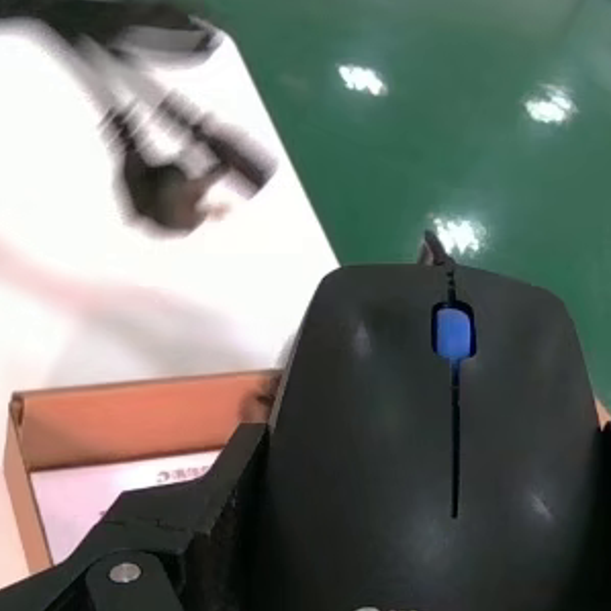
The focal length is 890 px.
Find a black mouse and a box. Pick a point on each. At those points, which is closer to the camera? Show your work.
Black mouse: pixel (436, 595), depth ~ 12.4 cm
Box: pixel (127, 436), depth ~ 40.6 cm
Compare the depths: 12.4 < 40.6
Answer: black mouse
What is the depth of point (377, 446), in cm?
13.3
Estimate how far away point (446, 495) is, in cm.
13.0
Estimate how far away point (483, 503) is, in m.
0.130
